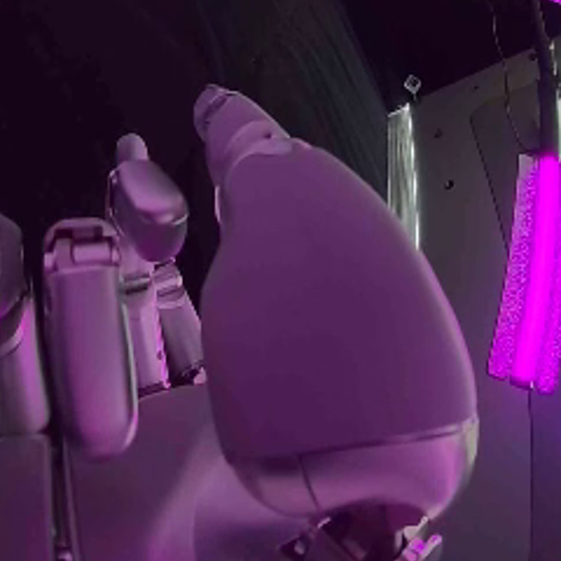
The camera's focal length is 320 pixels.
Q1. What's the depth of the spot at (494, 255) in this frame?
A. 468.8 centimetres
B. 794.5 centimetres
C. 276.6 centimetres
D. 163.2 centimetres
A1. D

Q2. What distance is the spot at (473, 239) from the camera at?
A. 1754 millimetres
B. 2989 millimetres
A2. A

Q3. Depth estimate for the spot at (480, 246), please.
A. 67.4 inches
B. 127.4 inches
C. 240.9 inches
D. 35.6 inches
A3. A

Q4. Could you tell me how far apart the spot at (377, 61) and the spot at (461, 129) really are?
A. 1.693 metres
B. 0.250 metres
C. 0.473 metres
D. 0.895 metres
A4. D

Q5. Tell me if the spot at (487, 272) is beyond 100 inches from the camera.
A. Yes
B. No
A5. B

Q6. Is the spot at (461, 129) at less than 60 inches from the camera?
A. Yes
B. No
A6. B

